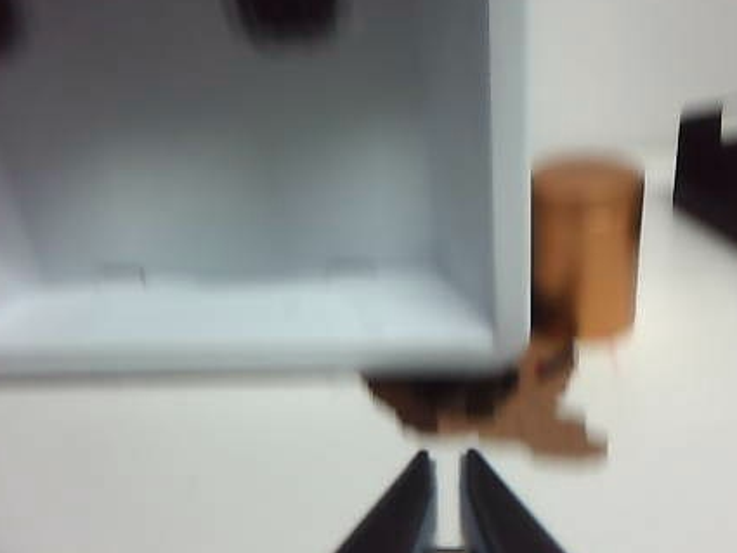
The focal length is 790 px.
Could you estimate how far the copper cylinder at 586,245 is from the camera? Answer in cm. 28.8 centimeters.
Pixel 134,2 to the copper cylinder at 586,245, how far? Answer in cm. 18.1 centimeters.
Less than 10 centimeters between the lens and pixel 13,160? No.
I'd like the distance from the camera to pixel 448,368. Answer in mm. 290 millimeters.
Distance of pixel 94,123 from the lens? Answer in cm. 30.6 centimeters.
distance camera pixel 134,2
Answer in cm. 27.7 centimeters.
